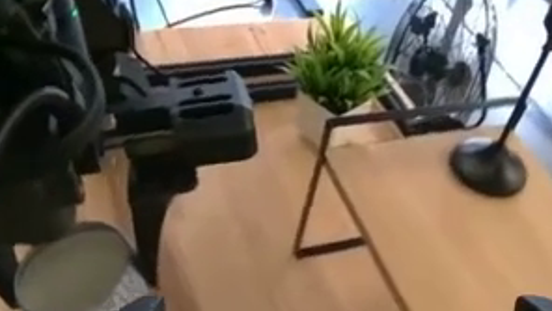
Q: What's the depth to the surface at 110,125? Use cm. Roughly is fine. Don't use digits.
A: twenty-six centimetres
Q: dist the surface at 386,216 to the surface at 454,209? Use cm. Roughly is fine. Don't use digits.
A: six centimetres
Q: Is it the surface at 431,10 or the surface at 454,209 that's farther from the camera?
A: the surface at 431,10
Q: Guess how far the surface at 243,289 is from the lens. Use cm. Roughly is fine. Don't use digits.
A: fifty-eight centimetres
